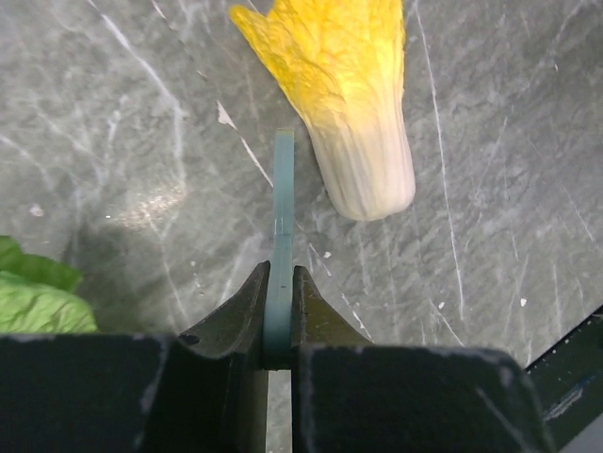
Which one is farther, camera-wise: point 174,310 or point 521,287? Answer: point 521,287
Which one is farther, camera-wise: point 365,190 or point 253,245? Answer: point 253,245
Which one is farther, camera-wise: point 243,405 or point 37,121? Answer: point 37,121
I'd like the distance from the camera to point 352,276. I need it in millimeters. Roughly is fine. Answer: 374 millimeters
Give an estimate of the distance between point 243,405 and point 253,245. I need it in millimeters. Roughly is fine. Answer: 291 millimeters
